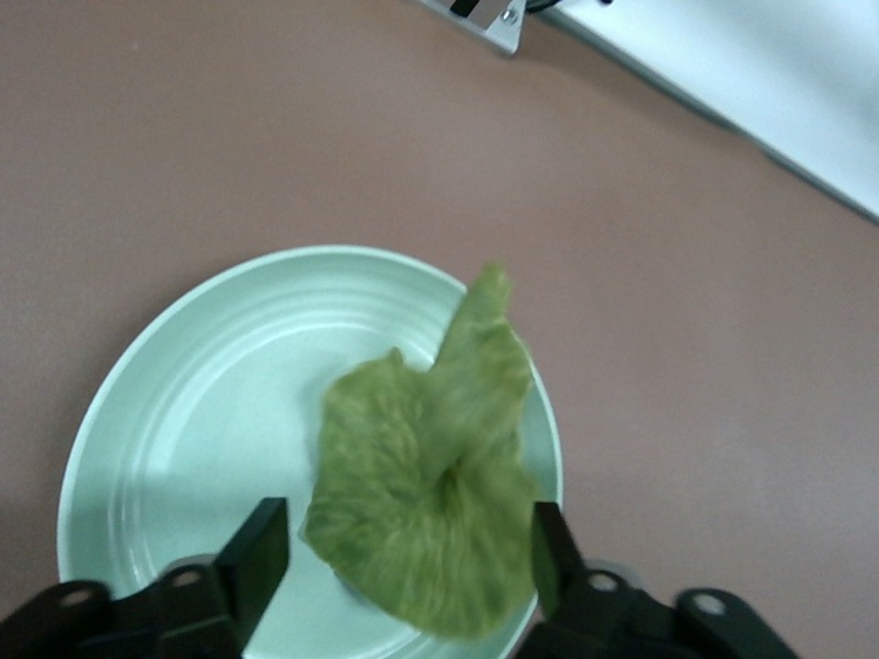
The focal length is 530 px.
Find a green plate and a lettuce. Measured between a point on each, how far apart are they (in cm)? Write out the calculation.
Green plate: pixel (199, 429), depth ~ 20.2 cm
Lettuce: pixel (419, 515), depth ~ 20.3 cm
Difference across the image ~ 9.0 cm
Depth difference = 20.3 - 20.2 = 0.1 cm
Distance = sqrt(difference across the image**2 + depth difference**2) = sqrt(9.0**2 + 0.1**2) = 9.0 cm
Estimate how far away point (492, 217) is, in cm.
28.4
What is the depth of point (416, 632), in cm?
22.9
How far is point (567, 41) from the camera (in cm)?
32.6
